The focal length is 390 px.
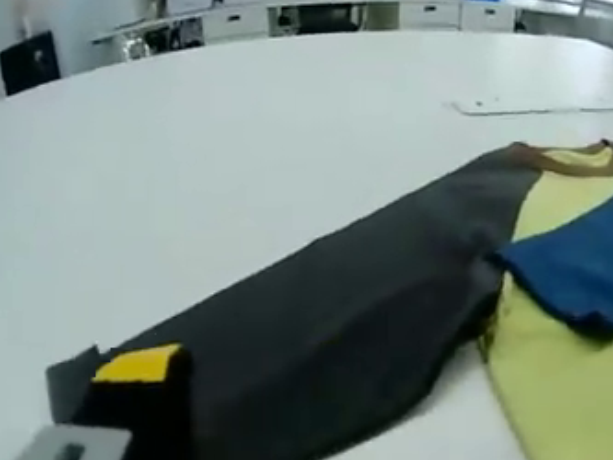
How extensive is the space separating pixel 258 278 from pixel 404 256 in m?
0.091

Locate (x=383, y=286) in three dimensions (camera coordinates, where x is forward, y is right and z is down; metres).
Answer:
(0.216, 0.043, 0.032)

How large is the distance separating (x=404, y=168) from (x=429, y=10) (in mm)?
2164

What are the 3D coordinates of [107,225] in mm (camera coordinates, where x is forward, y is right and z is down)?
(321, -184, 0)

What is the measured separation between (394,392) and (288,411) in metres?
0.051

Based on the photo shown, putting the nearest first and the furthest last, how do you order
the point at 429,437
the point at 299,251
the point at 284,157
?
the point at 429,437
the point at 299,251
the point at 284,157

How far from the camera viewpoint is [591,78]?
0.533m

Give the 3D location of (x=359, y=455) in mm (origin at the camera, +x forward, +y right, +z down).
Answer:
(148, 17, 98)

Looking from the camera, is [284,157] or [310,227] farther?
[284,157]

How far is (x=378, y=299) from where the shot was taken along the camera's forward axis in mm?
209

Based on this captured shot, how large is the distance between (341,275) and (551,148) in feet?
0.845

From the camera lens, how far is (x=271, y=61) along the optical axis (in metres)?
0.694

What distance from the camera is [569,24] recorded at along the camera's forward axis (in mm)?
2009

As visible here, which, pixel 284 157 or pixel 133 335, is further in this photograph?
pixel 284 157

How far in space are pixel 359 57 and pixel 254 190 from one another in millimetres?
471

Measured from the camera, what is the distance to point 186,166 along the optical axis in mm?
385

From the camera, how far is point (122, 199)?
0.354 meters

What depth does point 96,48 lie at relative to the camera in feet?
6.768

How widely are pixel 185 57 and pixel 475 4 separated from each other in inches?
78.00

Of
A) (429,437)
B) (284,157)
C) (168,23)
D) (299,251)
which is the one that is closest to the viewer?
(429,437)

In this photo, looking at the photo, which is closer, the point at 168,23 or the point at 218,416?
the point at 218,416

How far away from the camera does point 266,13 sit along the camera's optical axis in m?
2.005

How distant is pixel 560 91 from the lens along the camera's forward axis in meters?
0.476
